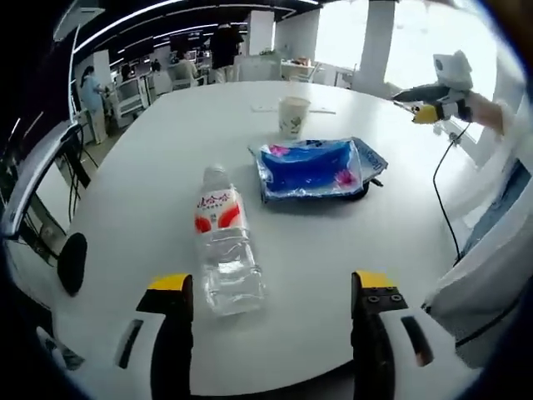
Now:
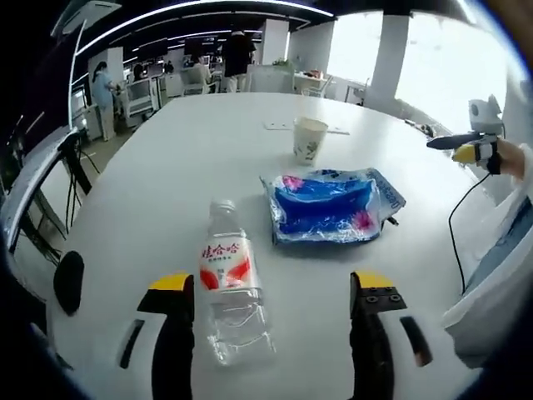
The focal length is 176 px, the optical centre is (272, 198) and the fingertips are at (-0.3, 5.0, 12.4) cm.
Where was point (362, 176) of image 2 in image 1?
[344, 142]
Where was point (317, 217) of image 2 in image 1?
[302, 177]
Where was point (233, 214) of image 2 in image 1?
[224, 177]
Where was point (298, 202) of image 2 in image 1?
[283, 163]
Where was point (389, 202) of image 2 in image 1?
[371, 165]
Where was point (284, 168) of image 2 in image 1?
[271, 141]
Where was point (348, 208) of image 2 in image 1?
[331, 168]
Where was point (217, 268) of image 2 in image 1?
[210, 214]
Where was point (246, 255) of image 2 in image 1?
[235, 202]
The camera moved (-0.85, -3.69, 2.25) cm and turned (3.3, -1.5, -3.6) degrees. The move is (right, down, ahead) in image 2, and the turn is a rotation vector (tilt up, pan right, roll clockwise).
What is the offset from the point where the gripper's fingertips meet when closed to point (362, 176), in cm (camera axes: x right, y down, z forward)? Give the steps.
Same point in image 1: (344, 142)
Lens distortion: too large to triangulate
Depth by eye ≈ 28.0 cm
Right of the camera ≈ 15.9 cm
Down from the camera ≈ -3.9 cm
From the fingertips = (right, down, depth) - fingertips = (15.9, -3.9, 28.0) - (-0.3, 5.0, 12.4) = (16.2, -8.9, 15.6) cm
Between the fingers? no
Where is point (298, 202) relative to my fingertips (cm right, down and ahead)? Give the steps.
Same point in image 1: (283, 163)
Lens distortion: small
Corrected for the turn = (283, 163) rotated by (-3.3, 1.5, 3.6) degrees = (289, 174)
Shift in y = 174 - 202 = -28 px
Pixels from centre = 174 - 198 = -24 px
Depth = (focal length · move down - pixels from centre · move ahead) / shift = (176 · (-3.69) - (-24) · 2.25) / (-28) = (-649.44 - (-54)) / (-28) = -595.44 / (-28) = 21.3 cm
Right of the camera = (x - centre x) · depth / focal length = (298 - 272) · 21.3 / 176 = 3.1 cm
Down from the camera = (y - centre y) · depth / focal length = (202 - 198) · 21.3 / 176 = 0.5 cm
From the fingertips = (right, down, depth) - fingertips = (3.1, 0.5, 21.3) - (-0.3, 5.0, 12.4) = (3.4, -4.5, 8.9) cm
Between the fingers? no
